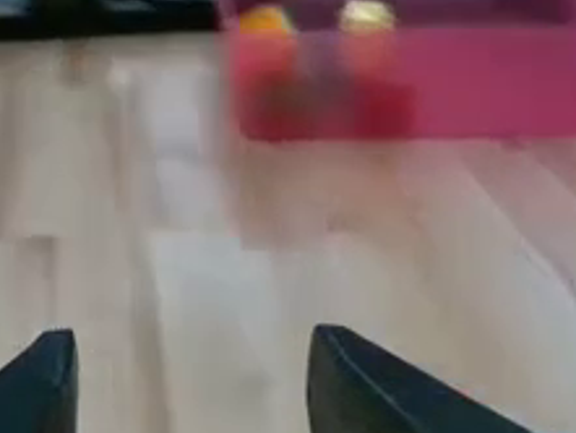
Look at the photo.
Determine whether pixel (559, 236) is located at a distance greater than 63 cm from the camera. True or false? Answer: False.
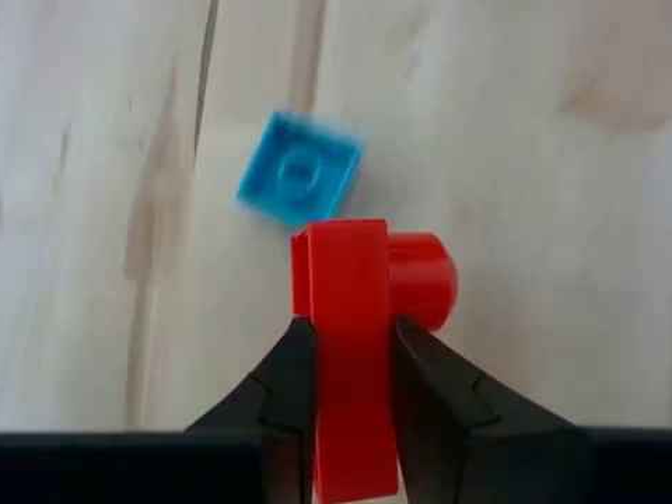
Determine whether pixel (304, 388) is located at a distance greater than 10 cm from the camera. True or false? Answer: False.
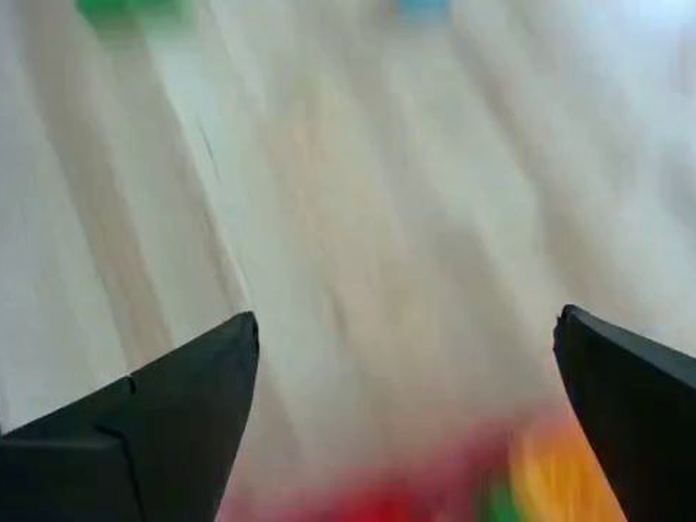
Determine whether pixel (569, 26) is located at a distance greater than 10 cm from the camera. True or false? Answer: True.
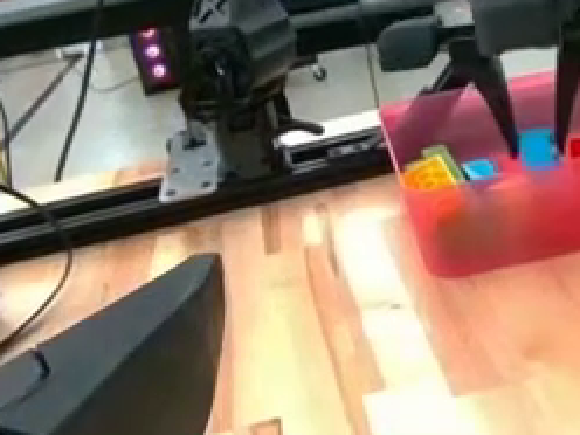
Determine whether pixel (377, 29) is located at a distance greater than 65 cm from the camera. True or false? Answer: True.
